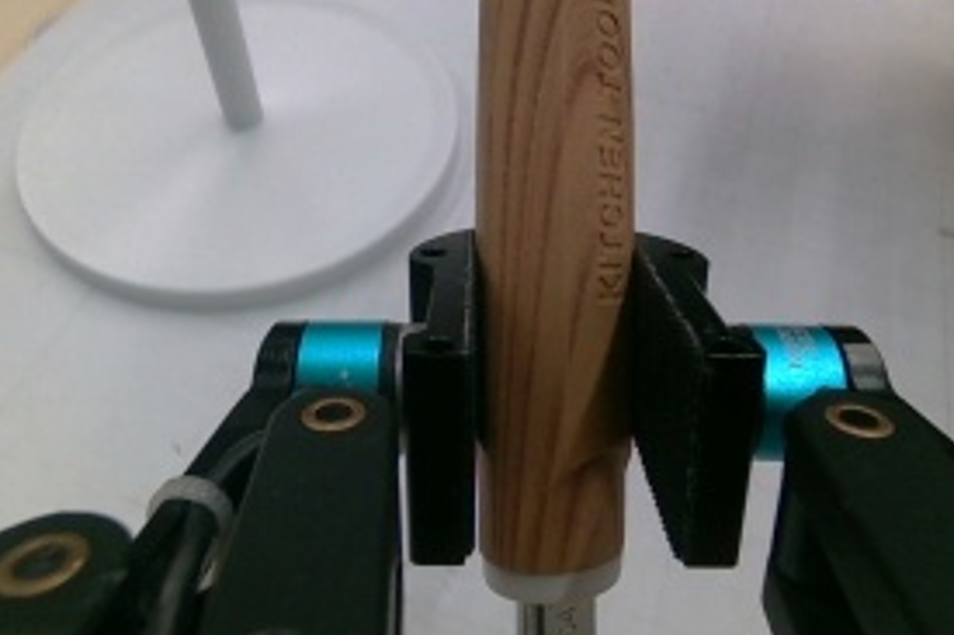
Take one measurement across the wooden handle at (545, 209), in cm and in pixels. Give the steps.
Real size ≈ 1.7 cm
Endpoints: (480, 209), (629, 209)
Size in the image = 629 - 480 = 149 px
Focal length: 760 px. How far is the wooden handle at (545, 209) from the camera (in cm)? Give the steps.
Distance = focal length × real size / size in the image = 760 × 1.7 / 149 = 8.7 cm
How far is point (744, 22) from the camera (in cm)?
44.7
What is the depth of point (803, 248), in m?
0.346
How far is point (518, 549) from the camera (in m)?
0.085
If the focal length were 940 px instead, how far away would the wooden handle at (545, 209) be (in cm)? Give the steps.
Distance = focal length × real size / size in the image = 940 × 1.7 / 149 = 10.7 cm
